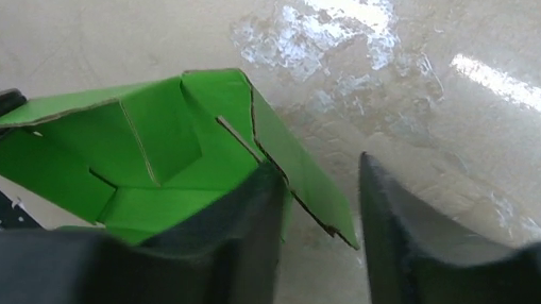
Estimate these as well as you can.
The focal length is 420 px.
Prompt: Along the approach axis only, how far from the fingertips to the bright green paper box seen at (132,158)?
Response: 0.026 m

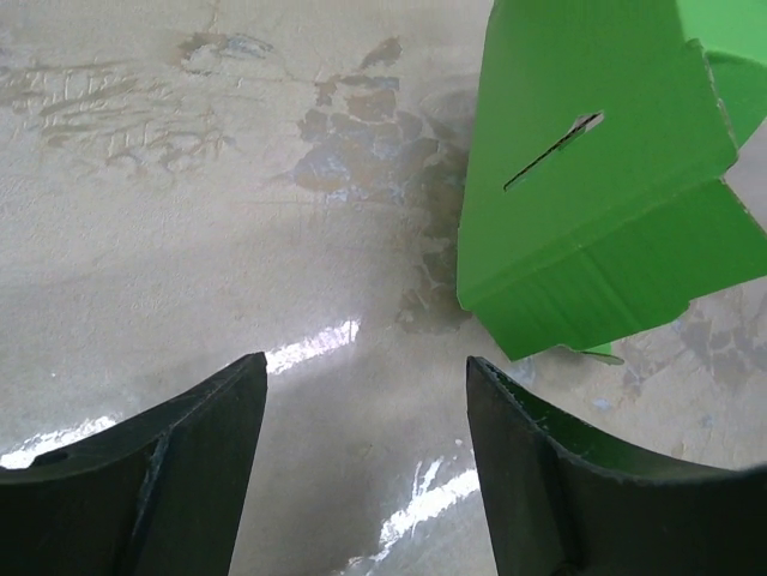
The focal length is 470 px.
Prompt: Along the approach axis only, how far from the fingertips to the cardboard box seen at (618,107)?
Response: 0.024 m

